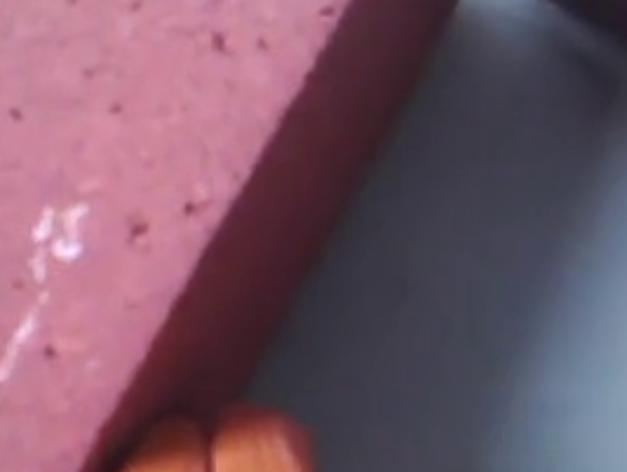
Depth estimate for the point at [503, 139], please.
0.161 metres
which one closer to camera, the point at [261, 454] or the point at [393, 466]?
the point at [261, 454]
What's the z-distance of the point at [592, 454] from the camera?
0.154 metres
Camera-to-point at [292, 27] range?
0.110 metres
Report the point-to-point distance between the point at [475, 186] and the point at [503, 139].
0.008 metres
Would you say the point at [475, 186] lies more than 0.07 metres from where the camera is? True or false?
true
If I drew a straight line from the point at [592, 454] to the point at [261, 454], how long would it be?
0.064 metres
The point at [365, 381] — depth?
0.160 metres
